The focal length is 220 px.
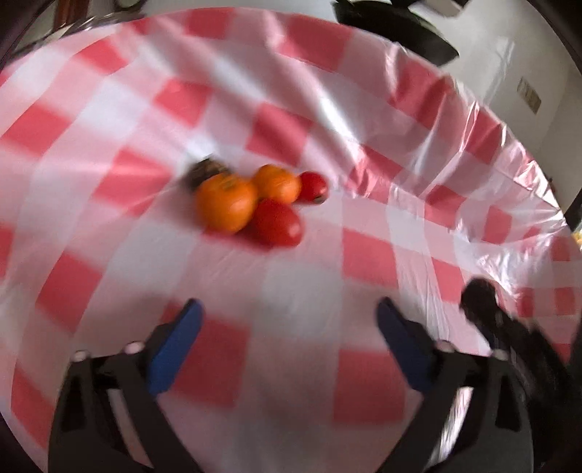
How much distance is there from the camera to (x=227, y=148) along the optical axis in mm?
211

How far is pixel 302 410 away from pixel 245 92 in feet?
0.855

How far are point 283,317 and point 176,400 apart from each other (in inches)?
3.40

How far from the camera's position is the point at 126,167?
13.9 centimetres

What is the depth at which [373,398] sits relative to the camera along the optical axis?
11.2 centimetres

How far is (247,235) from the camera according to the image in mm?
174

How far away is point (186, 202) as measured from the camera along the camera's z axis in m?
0.180

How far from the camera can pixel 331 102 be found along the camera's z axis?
18.5cm

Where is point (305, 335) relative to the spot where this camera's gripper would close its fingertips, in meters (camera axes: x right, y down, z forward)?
(0.010, 0.026, 0.003)

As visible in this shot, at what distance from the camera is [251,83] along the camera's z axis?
0.580 ft

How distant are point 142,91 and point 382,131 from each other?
0.245 m

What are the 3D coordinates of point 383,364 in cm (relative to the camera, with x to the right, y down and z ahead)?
(6.6, 8.8, 13.0)

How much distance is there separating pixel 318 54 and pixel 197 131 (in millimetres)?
140

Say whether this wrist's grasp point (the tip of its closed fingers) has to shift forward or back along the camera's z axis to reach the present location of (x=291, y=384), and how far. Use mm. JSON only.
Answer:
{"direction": "back", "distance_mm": 19}

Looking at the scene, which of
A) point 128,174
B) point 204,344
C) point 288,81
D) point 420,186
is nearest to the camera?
point 204,344

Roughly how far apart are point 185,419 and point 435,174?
314mm

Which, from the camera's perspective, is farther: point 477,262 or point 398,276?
point 477,262

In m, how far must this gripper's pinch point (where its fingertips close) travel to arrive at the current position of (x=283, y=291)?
0.021

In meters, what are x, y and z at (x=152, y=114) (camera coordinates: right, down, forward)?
(-0.127, -0.116, 0.155)

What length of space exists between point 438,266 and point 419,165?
0.116 meters

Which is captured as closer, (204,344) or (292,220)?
(204,344)

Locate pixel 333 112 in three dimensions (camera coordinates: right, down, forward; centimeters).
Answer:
(4.2, -12.5, 19.2)

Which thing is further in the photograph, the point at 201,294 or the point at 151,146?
the point at 151,146

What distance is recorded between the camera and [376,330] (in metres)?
0.147

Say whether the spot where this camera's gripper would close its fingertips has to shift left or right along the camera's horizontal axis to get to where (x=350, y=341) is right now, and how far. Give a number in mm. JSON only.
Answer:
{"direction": "right", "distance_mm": 41}

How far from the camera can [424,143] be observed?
189 mm

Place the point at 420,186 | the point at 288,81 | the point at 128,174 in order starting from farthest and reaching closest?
the point at 420,186 > the point at 288,81 > the point at 128,174
